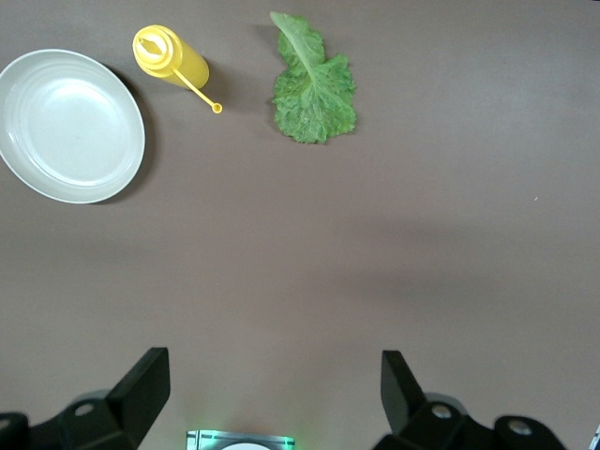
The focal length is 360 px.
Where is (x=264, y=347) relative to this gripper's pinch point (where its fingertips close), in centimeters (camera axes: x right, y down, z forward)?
(-5.2, 14.2, 44.3)

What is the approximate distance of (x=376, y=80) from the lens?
0.496 metres

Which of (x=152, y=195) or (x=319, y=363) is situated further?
(x=319, y=363)

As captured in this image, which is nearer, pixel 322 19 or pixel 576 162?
pixel 322 19

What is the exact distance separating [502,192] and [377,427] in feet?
1.525

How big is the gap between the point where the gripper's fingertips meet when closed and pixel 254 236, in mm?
396

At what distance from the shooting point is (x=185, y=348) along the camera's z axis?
60.3 cm

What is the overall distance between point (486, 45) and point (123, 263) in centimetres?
61.2

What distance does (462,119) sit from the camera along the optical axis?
1.681ft

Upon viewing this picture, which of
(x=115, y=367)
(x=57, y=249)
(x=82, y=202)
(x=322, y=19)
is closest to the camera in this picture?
(x=322, y=19)

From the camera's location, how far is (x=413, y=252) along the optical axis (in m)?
0.566

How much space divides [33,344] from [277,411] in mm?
425

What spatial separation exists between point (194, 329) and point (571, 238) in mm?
621

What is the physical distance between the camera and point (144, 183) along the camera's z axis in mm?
526

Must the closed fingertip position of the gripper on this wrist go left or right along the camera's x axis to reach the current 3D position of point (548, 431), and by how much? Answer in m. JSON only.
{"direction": "right", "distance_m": 0.077}

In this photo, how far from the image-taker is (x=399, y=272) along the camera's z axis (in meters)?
0.575

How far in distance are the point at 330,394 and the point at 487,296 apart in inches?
12.42

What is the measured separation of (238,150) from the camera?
51.7cm

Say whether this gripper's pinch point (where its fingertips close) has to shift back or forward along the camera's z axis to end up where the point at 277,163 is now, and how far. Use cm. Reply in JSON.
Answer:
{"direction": "forward", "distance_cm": 36.0}

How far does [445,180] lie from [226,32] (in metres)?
0.370

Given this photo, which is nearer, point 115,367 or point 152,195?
point 152,195

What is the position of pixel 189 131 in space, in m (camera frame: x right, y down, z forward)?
(-0.158, -0.133, 0.508)

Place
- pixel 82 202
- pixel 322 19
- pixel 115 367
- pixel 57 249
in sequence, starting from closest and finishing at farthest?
pixel 322 19 → pixel 82 202 → pixel 57 249 → pixel 115 367

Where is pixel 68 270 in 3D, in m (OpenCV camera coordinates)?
(-0.363, 0.068, 0.559)

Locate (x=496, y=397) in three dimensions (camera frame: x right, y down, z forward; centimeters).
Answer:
(35.0, 30.8, 64.8)

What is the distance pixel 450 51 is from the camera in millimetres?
487

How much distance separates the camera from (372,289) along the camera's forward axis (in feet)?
1.908
